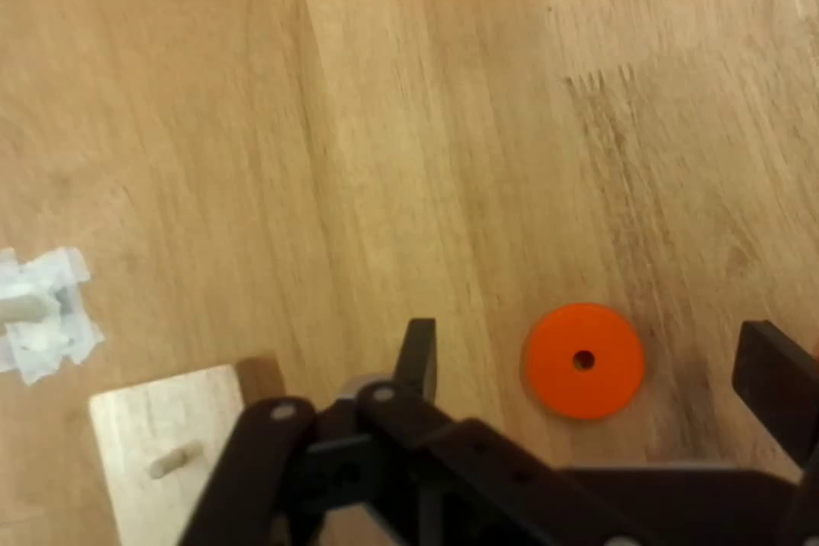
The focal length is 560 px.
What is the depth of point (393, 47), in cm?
18.9
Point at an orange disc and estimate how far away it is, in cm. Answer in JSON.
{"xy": [584, 351], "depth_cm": 18.1}
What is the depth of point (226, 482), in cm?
8.9
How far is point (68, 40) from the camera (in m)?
0.20
